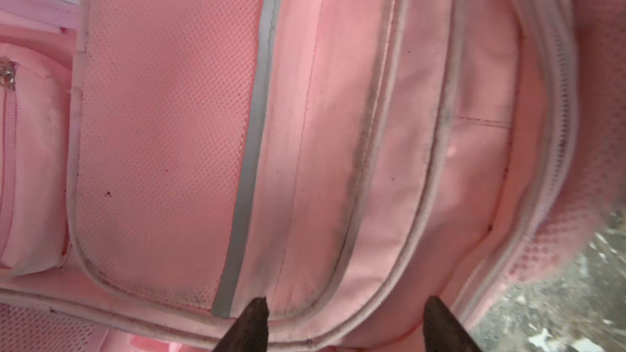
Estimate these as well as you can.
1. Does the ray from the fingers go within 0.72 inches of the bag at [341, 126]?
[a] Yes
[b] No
b
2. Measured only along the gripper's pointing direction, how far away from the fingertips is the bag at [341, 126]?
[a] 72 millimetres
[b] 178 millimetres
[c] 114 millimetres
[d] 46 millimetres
d
